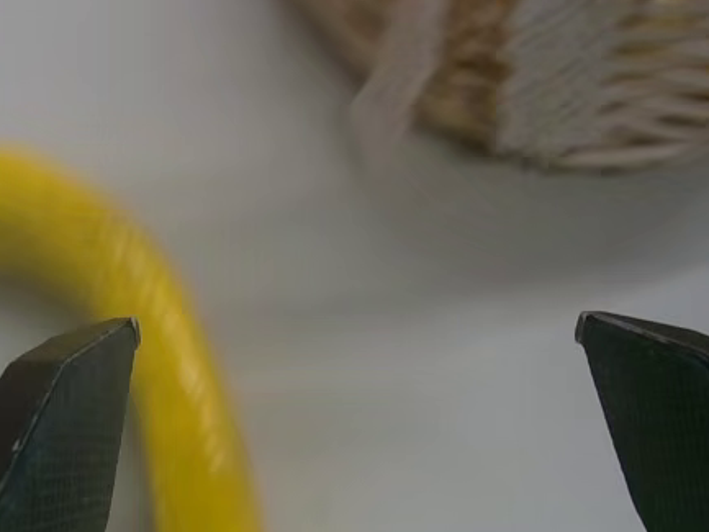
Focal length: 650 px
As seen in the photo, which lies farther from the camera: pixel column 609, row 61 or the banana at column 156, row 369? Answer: Pixel column 609, row 61, by depth.
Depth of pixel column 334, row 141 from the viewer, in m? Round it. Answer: That's 0.21 metres.
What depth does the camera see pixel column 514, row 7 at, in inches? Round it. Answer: Roughly 6 inches.
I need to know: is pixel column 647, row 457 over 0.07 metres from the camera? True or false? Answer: true
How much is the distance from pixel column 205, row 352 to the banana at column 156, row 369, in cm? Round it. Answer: The distance is about 1 centimetre.
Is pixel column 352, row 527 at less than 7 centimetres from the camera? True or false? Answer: false
